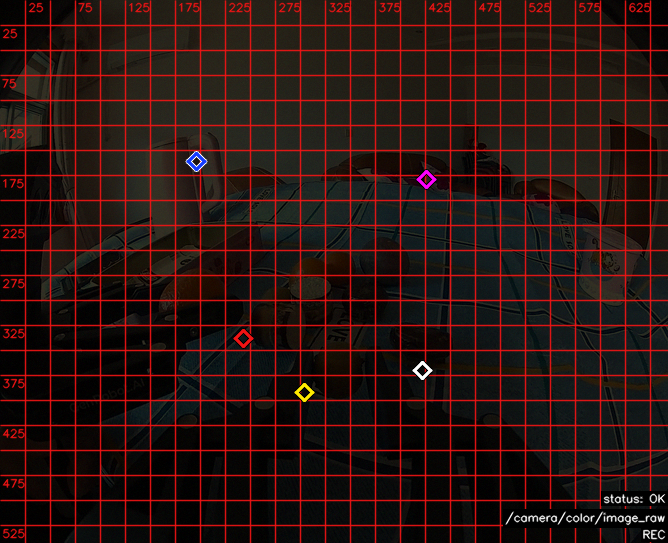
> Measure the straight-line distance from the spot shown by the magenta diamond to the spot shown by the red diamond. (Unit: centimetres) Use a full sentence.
The distance of the spot shown by the magenta diamond from the spot shown by the red diamond is about 308.2 cm.
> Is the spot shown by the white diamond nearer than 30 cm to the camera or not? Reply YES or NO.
YES
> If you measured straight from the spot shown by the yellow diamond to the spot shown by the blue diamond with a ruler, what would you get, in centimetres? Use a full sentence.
Measured in 3D, the distance from the spot shown by the yellow diamond to the spot shown by the blue diamond is 53.3 cm.
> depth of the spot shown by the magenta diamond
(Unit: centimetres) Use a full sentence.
In this image, the depth of the spot shown by the magenta diamond is roughly 272.8 cm.
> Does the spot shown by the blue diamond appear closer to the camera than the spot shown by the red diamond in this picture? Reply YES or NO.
NO
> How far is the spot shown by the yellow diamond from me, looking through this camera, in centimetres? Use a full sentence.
The spot shown by the yellow diamond has a depth from the camera of 8.6 cm.
